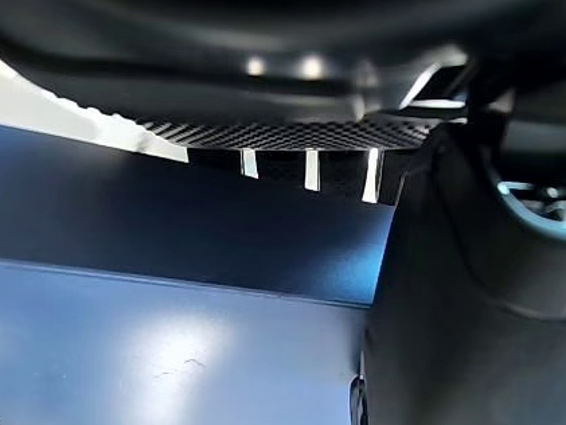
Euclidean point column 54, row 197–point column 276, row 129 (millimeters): 50
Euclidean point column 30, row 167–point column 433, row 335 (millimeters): 90
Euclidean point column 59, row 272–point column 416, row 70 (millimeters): 75
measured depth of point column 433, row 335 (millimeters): 53
